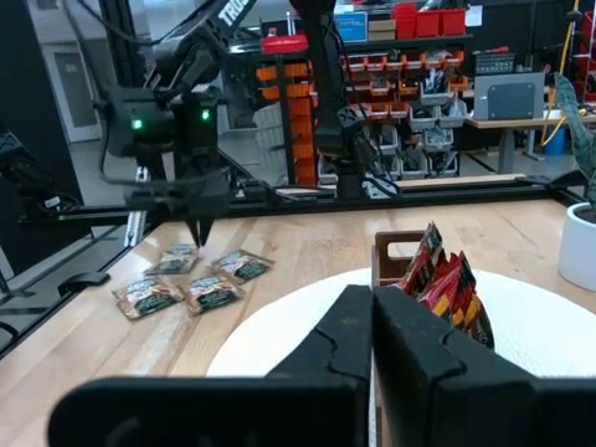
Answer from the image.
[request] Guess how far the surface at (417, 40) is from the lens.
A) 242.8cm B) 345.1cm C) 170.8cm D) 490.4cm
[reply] A)
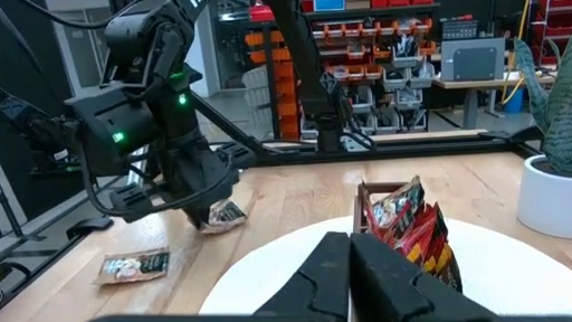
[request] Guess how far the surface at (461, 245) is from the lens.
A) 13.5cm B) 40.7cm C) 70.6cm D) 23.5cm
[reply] B)
